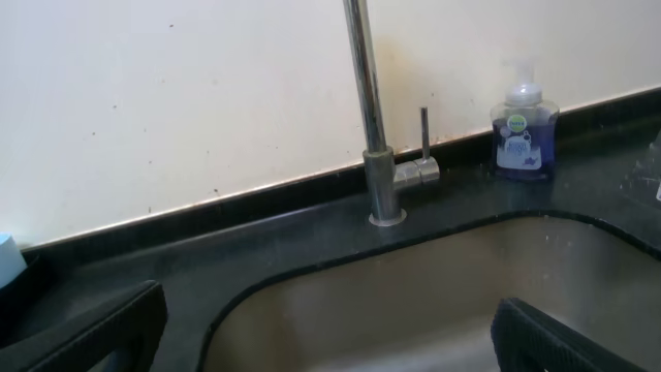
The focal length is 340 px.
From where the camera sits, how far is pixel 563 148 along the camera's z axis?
0.466 meters

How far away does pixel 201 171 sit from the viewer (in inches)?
17.44

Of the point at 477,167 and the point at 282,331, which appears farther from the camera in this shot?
the point at 477,167

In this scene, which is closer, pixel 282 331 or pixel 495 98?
pixel 282 331

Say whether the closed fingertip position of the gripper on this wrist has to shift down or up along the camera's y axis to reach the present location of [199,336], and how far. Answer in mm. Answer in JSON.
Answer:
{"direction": "down", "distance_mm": 102}

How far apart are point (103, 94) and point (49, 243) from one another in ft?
0.708

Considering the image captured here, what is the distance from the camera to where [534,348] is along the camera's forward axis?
0.078 m

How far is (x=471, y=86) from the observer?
0.461 m

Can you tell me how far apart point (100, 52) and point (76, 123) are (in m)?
0.090

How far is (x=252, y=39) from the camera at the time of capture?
1.302 feet

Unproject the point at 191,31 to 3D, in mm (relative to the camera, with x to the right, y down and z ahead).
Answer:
(-160, -182, 384)

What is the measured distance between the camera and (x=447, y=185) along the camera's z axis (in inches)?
17.48

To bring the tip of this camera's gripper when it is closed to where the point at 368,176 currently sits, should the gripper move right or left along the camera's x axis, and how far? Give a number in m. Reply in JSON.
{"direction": "right", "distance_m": 0.042}

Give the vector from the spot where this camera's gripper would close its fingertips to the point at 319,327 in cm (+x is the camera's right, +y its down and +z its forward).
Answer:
(-1.3, 12.3, 27.7)

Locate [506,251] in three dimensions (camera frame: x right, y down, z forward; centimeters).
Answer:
(19.9, 6.9, 38.1)

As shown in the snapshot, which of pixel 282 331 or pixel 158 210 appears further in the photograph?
pixel 158 210

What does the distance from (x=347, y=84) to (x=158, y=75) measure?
8.96 inches

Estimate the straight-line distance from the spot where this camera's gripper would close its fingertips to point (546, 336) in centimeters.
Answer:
5.3

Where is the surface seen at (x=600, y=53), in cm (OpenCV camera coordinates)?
(38.0, -19.4, 47.1)

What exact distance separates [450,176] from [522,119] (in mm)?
111

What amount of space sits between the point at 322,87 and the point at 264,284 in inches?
9.81

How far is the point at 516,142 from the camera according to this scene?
405mm

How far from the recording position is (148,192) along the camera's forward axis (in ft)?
1.450

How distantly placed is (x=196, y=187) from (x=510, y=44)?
0.462 metres

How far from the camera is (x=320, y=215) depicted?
441mm
